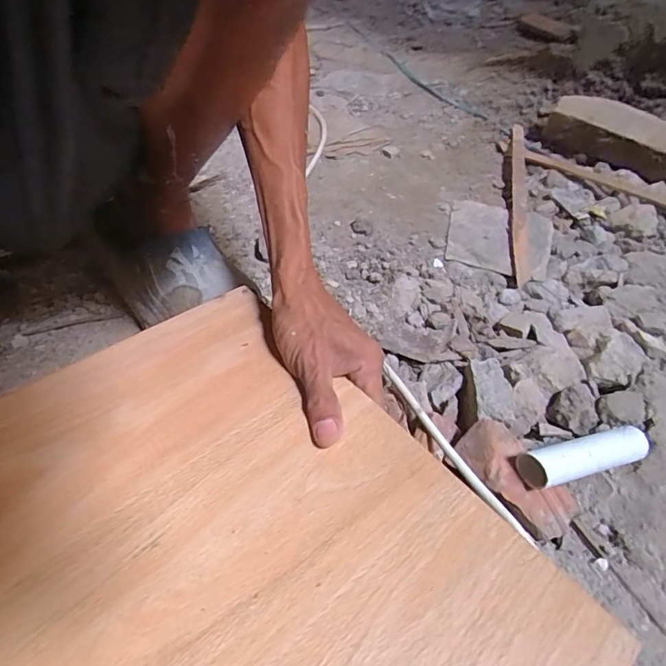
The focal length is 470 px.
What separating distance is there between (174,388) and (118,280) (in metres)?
0.231

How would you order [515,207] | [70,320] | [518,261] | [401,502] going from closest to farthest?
[401,502] < [70,320] < [518,261] < [515,207]

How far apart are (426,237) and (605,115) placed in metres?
0.515

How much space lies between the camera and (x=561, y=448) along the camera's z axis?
0.394 m

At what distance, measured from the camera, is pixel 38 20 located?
228mm

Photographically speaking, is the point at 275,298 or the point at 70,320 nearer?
the point at 275,298

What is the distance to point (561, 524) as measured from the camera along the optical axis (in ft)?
1.298

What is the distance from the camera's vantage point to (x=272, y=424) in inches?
13.88

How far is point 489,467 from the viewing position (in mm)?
408

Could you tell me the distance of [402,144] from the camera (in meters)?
0.865

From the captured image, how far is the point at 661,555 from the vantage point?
1.226 feet

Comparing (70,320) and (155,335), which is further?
(70,320)

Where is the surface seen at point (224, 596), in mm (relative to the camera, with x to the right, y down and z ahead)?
(-62, 151, 269)

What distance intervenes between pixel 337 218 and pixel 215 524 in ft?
1.643

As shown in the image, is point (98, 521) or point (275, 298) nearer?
point (98, 521)

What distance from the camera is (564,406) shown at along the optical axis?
0.478m

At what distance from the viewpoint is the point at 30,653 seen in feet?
0.793

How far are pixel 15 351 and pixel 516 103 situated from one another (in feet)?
3.236

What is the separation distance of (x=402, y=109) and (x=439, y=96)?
0.311ft

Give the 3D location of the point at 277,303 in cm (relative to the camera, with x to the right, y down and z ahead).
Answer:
(-4.6, -2.4, 39.2)

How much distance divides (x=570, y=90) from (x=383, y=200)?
491 millimetres

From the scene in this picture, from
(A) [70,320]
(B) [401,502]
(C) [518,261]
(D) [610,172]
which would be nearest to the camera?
(B) [401,502]

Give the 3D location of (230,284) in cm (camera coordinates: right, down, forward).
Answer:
(-11.2, -5.3, 51.3)
